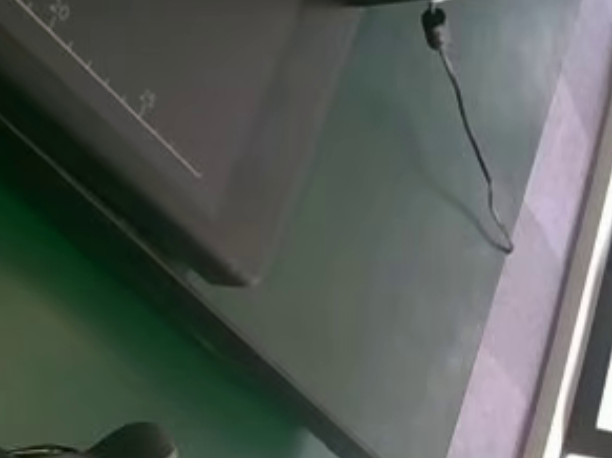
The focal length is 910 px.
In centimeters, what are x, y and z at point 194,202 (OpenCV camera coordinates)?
(-4.7, -1.1, 37.7)

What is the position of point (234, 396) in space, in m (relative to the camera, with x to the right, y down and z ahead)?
(-0.042, 0.098, 0.526)

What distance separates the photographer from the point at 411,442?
63.3cm

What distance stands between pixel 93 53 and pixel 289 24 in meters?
0.12

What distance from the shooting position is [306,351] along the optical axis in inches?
20.25

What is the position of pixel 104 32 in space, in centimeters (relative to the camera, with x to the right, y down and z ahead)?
(-7.3, -7.1, 32.8)

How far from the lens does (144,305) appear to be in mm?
463

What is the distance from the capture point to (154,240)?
39.4 cm

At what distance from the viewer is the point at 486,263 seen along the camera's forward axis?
71.6 centimetres

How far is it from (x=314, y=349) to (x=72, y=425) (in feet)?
0.50

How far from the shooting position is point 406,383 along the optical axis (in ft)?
2.03

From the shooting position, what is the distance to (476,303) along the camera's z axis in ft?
2.32

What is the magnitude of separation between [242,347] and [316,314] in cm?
6.2

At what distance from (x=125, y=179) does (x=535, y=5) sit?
510 mm

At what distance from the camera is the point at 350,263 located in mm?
549

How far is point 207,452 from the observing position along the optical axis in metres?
0.51
